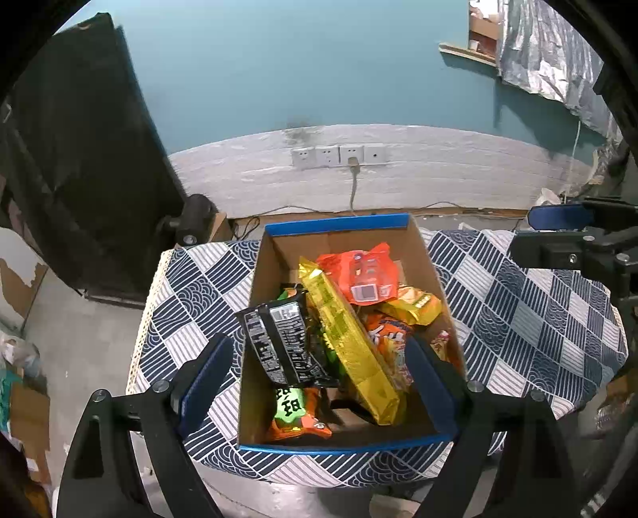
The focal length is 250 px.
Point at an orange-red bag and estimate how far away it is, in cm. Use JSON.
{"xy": [366, 277], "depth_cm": 29.0}
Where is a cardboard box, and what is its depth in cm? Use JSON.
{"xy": [284, 242], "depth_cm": 39.2}
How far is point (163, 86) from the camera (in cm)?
54.1
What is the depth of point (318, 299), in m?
0.280
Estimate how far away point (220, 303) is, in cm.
42.2
